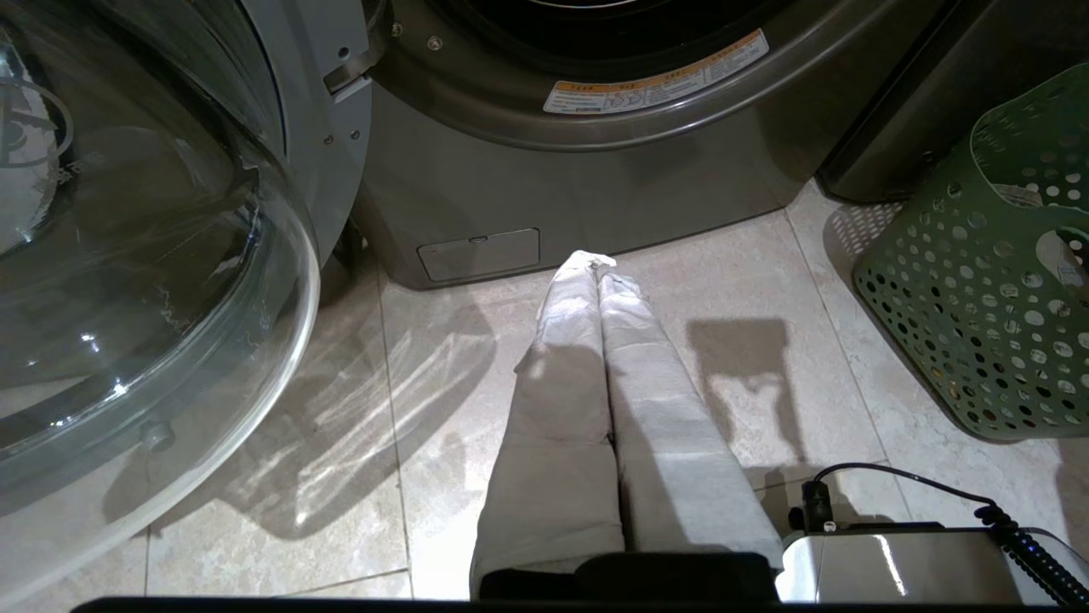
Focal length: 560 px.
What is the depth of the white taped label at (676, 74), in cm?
57.7
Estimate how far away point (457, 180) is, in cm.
58.7
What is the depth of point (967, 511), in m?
0.718
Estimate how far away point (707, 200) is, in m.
0.765
